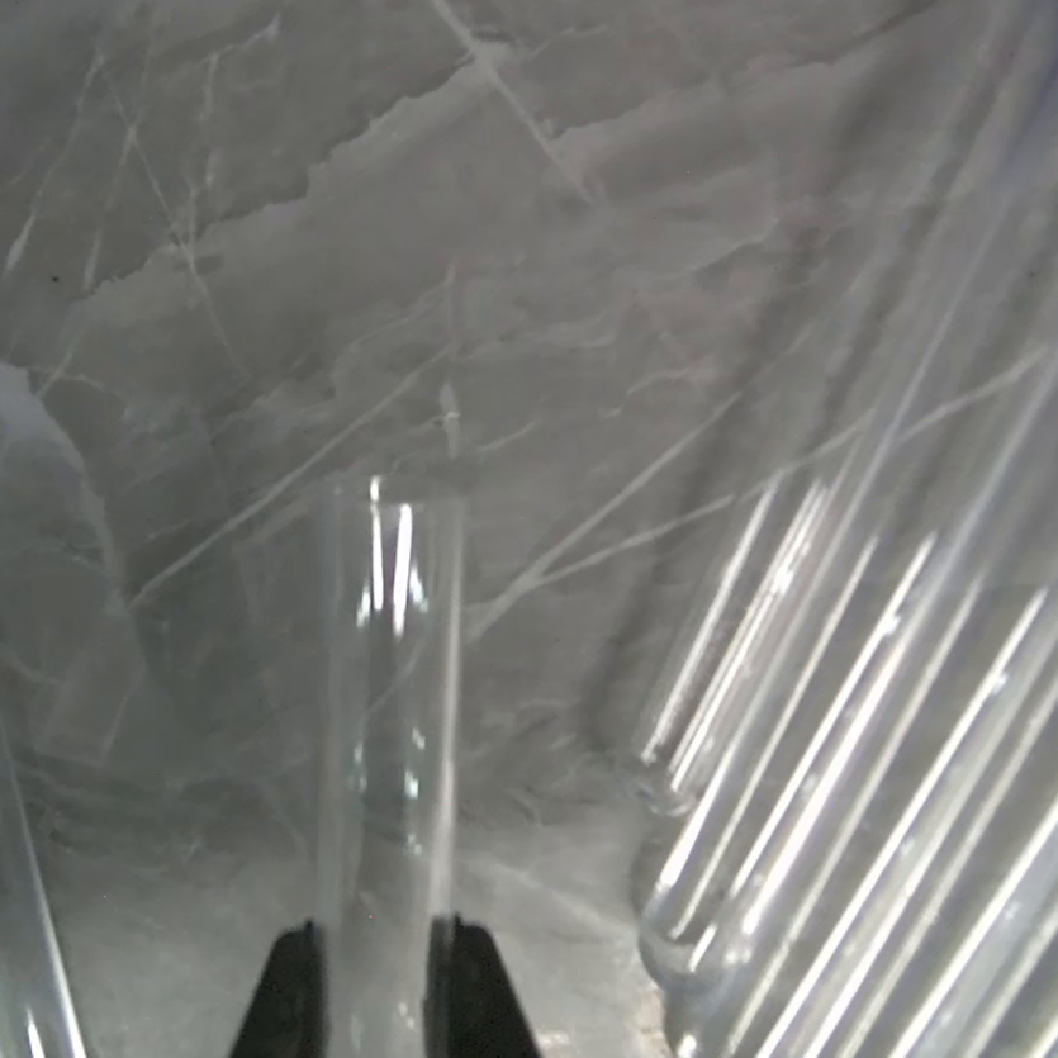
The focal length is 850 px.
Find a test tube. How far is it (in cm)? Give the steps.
Position in the image: (392, 530)
Edges: (316, 860), (452, 861)
Size in pixels = sqrt((452 - 316)^2 + (861 - 860)^2) = 136 px
Real size: about 2.3 cm
Depth = focal length * real size / size in pixels = 850 * 2.3 / 136 = 14.4 cm
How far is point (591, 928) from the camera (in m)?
0.135
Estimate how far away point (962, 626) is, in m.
0.121
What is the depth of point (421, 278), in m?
0.137
